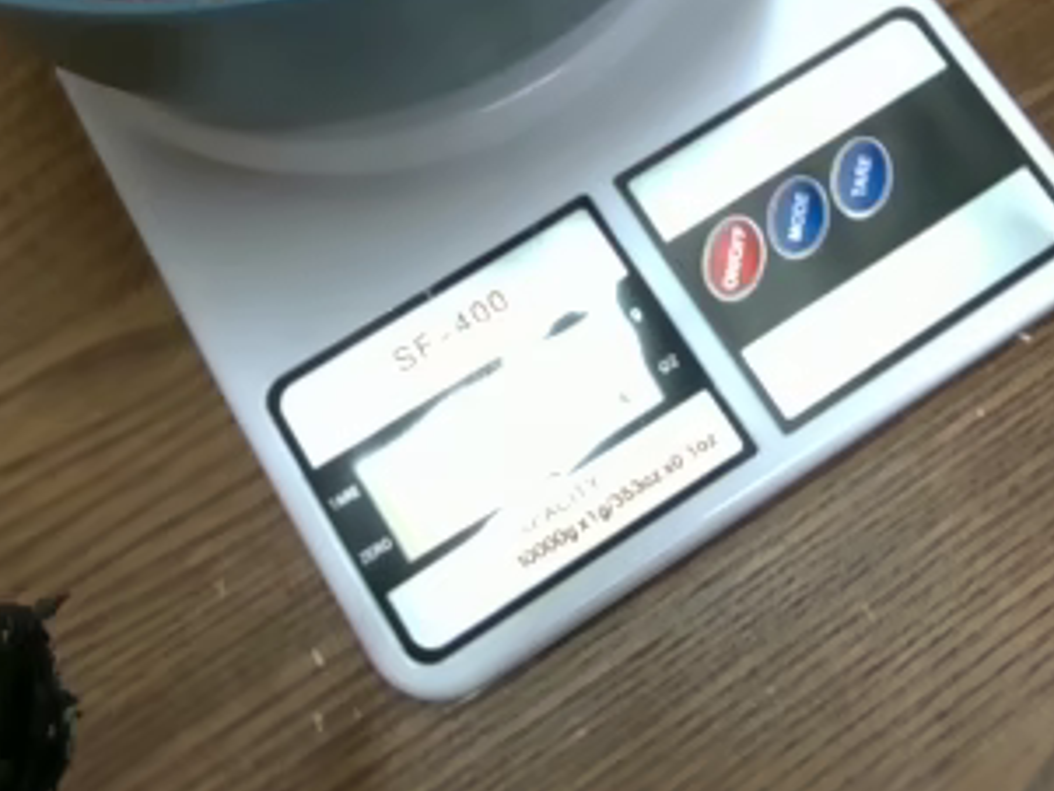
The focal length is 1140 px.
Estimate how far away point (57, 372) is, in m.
0.225
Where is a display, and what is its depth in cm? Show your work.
Pixel: (512, 421)
Edges: (342, 531), (666, 323)
Span in the image = sqrt((666 - 342)^2 + (531 - 323)^2) = 385 px
True span: about 6.6 cm
Depth = focal length * true span / span in the image = 1140 * 6.6 / 385 = 19.5 cm
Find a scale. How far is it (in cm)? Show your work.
Pixel: (565, 299)
Edges: (233, 405), (945, 14)
Span in the image = sqrt((945 - 233)^2 + (405 - 14)^2) = 812 px
True span: about 15.2 cm
Depth = focal length * true span / span in the image = 1140 * 15.2 / 812 = 21.3 cm
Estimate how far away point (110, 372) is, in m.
0.224
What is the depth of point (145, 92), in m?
0.169
